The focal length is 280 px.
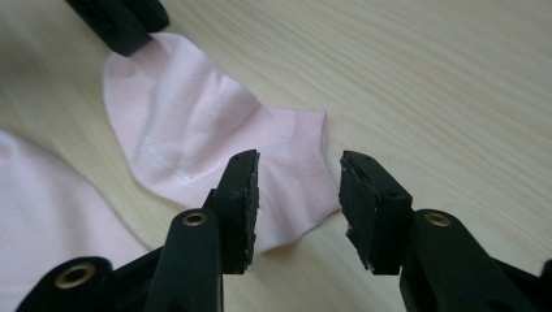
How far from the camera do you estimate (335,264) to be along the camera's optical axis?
0.147 metres

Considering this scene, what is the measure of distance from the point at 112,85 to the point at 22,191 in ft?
0.294

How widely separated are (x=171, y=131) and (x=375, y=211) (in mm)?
133

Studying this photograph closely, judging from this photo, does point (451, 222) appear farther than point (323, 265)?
No

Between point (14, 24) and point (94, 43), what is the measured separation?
8.2cm

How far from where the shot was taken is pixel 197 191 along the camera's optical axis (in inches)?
6.57

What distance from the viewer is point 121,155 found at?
0.593 ft

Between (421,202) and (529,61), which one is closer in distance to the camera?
(421,202)

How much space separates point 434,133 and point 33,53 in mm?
309

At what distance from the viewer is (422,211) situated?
2.88 inches

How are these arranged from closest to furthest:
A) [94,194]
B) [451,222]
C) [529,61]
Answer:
[451,222] < [94,194] < [529,61]

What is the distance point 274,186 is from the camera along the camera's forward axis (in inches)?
6.59

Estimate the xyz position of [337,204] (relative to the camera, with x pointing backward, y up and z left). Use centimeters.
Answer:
(-16.1, -2.8, -3.5)

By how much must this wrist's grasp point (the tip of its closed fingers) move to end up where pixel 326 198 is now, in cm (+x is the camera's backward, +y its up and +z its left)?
(-5.1, -1.8, -2.0)

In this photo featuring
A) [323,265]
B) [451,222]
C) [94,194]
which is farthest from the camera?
[94,194]

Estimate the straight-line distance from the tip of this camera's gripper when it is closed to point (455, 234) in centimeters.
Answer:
5.9

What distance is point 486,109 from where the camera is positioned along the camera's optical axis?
0.189 meters

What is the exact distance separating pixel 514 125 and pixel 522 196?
0.051 m

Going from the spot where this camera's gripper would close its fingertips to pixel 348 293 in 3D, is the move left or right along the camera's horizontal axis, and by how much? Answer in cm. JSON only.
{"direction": "right", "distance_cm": 2.7}

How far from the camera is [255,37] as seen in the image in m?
0.229

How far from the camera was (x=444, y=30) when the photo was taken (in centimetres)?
22.6

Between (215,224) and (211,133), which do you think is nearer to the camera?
(215,224)

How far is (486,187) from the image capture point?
0.538 ft

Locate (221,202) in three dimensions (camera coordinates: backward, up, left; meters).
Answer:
(-0.074, -0.012, 0.014)

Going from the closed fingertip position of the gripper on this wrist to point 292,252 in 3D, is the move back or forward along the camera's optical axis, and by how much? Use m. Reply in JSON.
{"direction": "forward", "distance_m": 0.037}

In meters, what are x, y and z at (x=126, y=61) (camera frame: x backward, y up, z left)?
(-0.218, 0.073, 0.115)
